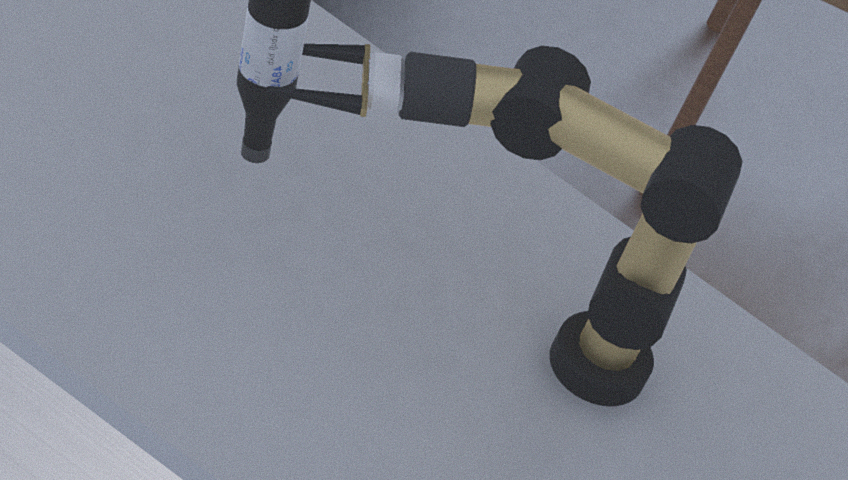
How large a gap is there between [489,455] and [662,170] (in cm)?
34.2

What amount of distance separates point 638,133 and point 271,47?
0.367 metres

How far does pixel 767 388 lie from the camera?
11.913 ft

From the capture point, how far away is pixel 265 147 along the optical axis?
351.1cm

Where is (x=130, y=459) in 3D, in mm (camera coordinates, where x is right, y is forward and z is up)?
(-220, 2614, -165)

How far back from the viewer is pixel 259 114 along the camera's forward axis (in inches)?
136.49

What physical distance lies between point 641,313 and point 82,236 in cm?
56.2

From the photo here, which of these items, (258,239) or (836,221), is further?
(836,221)

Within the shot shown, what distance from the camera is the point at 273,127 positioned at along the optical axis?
137.72 inches

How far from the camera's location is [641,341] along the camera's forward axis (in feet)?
11.381

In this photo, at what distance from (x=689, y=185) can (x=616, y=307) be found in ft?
0.617

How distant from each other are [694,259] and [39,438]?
6.778 ft

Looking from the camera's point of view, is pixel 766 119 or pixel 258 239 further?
pixel 766 119

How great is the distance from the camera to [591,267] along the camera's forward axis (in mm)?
3669

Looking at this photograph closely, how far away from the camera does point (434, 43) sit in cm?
473.9

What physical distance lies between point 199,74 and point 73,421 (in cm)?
109.7

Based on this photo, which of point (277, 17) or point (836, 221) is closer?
point (277, 17)

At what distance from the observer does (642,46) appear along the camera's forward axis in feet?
15.968

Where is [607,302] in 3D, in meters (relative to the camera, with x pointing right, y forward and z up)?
(0.182, 3.450, -0.062)

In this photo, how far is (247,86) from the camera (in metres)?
3.441

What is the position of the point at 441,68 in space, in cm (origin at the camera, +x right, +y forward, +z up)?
(1.7, 344.1, 16.9)
